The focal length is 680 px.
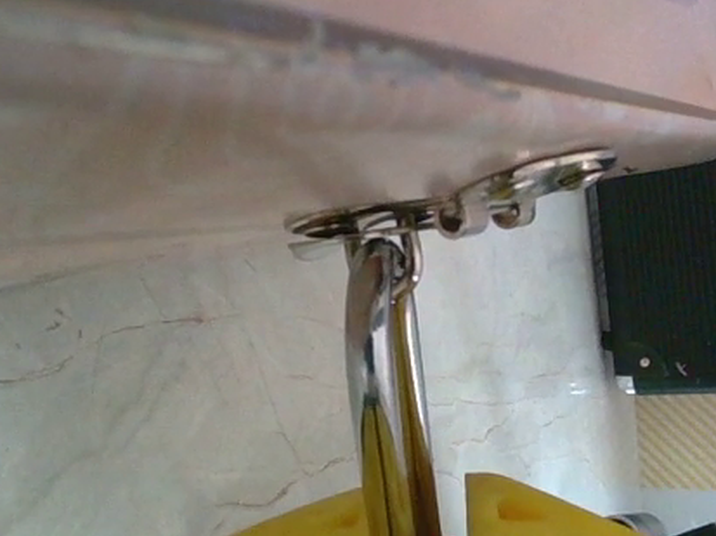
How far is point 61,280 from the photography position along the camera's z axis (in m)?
0.139

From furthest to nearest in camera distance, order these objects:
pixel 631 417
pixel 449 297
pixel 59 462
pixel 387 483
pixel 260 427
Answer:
pixel 631 417 > pixel 449 297 > pixel 260 427 > pixel 59 462 > pixel 387 483

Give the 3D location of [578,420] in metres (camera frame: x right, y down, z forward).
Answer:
(0.136, 0.094, 0.412)

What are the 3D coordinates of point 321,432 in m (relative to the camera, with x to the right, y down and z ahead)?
(-0.010, 0.048, 0.201)

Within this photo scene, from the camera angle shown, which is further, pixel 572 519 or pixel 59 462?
pixel 59 462

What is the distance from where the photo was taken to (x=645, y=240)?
0.452m

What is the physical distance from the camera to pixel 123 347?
14.9 cm

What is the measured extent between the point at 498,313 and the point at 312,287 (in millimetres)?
144

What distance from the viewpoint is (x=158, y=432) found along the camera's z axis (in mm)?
154

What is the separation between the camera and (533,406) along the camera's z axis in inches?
13.74

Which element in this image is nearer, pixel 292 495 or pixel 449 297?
pixel 292 495

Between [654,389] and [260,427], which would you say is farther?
[654,389]

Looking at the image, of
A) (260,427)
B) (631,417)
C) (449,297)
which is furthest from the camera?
(631,417)

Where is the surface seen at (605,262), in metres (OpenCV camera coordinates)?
(0.176, -0.004, 0.469)

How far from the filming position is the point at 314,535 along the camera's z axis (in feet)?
0.244

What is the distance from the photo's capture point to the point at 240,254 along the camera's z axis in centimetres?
18.0

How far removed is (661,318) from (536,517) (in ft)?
1.358

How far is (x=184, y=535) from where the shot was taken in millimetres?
157

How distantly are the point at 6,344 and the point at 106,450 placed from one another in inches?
1.19

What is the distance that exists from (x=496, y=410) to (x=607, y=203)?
225 millimetres

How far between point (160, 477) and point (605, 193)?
39.7 cm

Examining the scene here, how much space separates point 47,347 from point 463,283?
190 mm

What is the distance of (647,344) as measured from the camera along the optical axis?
17.75 inches
